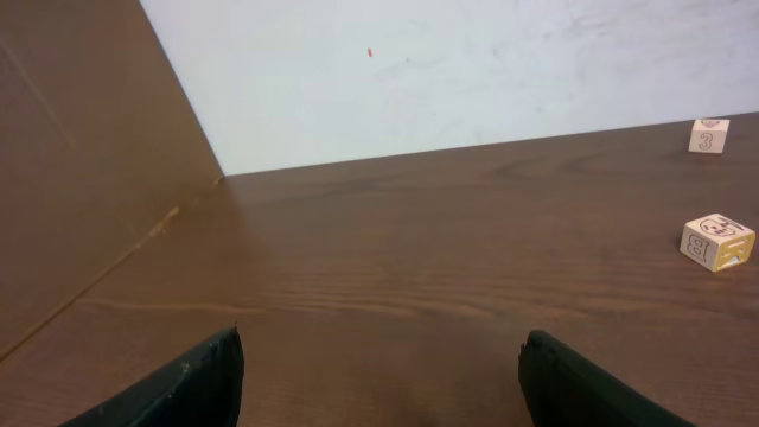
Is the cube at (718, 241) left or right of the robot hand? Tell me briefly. Relative to the end effector, the cube at (718, 241) falls on the right.
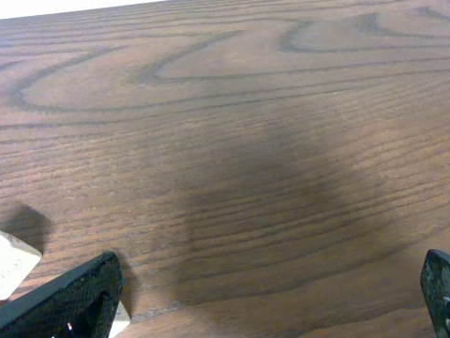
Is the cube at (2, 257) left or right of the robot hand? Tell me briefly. Relative to the end effector, the cube at (2, 257) falls on the left.
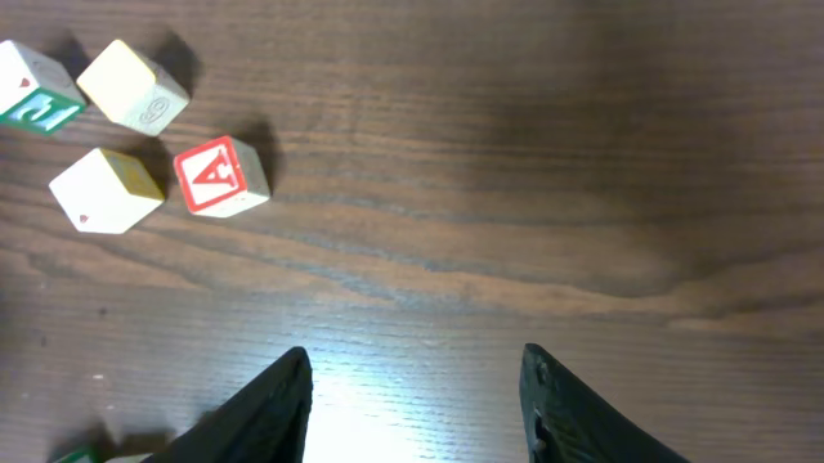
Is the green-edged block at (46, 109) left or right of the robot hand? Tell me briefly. Relative to the end effector, the green-edged block at (46, 109) falls on the left.
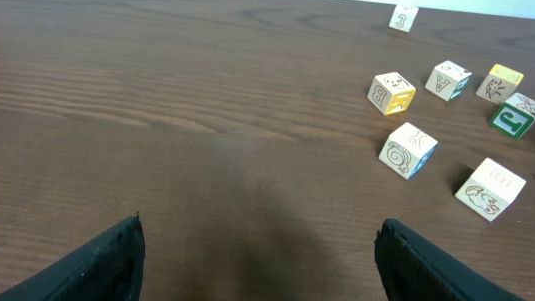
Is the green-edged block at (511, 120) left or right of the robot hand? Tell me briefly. Relative to the end effector, the green-edged block at (511, 120) falls on the right.
